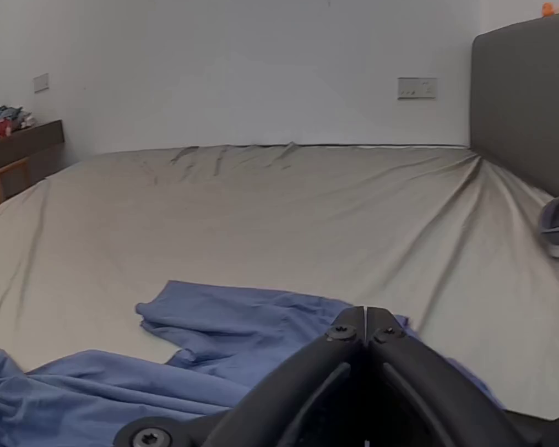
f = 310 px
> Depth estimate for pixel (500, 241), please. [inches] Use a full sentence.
Relative to the camera, pixel (500, 241) sits at a depth of 19.3 in.
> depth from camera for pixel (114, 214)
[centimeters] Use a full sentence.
The camera sees pixel (114, 214) at a depth of 82.9 cm.
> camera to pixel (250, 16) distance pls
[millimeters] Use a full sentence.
Along the camera's viewing axis, pixel (250, 16) is 1180 mm out.
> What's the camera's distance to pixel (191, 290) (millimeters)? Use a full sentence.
Pixel (191, 290) has a depth from the camera of 498 mm.
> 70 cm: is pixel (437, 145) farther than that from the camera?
Yes
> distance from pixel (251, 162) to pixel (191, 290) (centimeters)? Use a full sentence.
distance from pixel (251, 162) to pixel (191, 290) is roughly 74.7 cm
